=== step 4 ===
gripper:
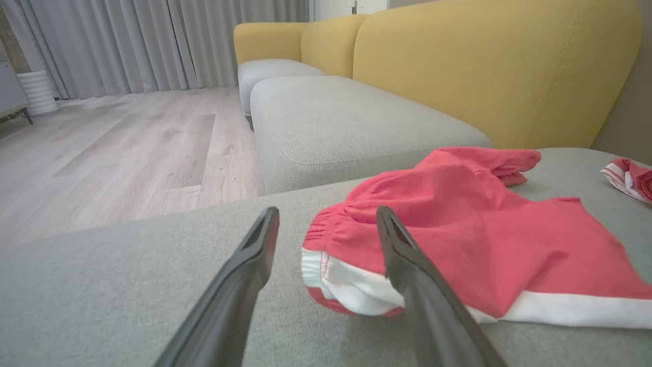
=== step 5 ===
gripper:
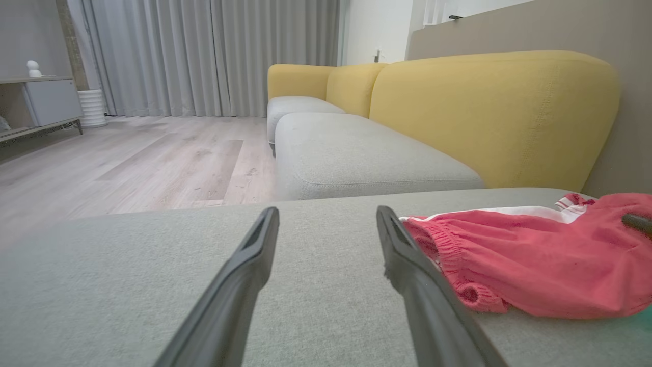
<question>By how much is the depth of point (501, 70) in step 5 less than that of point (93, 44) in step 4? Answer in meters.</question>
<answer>1.78 meters</answer>
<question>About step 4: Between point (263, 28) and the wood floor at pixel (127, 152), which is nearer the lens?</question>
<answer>the wood floor at pixel (127, 152)</answer>
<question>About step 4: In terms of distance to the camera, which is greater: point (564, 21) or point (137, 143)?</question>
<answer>point (137, 143)</answer>
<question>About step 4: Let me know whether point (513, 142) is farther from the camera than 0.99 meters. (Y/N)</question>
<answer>N</answer>
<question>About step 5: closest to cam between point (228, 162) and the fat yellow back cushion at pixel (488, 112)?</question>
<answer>the fat yellow back cushion at pixel (488, 112)</answer>
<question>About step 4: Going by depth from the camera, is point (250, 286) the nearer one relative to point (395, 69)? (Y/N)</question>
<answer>Y</answer>
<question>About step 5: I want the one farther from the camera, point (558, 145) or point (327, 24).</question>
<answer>point (327, 24)</answer>
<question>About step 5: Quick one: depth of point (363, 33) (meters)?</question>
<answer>2.41 meters</answer>
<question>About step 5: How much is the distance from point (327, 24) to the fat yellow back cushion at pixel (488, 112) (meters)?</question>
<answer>3.14 meters</answer>
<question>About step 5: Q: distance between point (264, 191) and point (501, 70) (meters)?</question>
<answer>1.06 meters</answer>
